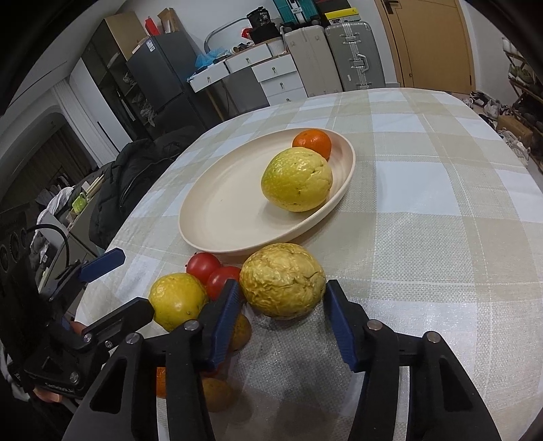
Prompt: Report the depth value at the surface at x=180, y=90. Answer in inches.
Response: It's 68.7 in away.

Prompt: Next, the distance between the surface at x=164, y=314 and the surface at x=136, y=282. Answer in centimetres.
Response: 15.4 cm or so.

